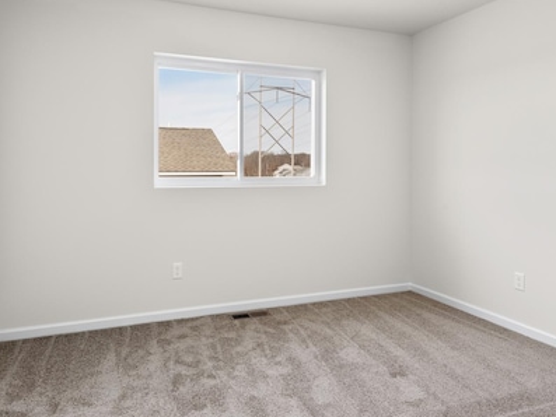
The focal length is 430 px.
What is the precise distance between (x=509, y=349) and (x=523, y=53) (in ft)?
6.86

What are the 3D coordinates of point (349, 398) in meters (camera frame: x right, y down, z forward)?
(0.37, 0.99, 2.36)

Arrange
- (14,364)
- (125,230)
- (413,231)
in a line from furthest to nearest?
(413,231), (125,230), (14,364)

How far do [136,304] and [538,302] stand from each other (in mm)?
2938

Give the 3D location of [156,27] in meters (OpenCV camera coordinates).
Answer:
(-0.95, -1.41, 3.21)

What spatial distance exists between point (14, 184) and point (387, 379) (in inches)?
108

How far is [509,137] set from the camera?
333 centimetres

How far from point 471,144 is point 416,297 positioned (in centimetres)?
149

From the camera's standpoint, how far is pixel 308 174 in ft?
13.2

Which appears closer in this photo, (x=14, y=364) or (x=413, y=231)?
(x=14, y=364)

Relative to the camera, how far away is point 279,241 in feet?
12.5

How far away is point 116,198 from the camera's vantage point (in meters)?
3.21

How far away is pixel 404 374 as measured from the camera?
8.67ft

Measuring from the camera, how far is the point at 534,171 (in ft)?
10.4

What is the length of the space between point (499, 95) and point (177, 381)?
308 cm

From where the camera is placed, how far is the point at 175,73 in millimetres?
3420

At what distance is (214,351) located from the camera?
289 cm

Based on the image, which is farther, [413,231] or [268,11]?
[413,231]

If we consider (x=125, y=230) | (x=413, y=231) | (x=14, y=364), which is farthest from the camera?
(x=413, y=231)

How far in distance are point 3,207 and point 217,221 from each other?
155 centimetres

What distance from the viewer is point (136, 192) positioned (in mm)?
3264

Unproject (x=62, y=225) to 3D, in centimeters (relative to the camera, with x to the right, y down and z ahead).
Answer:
(-157, 12, 307)
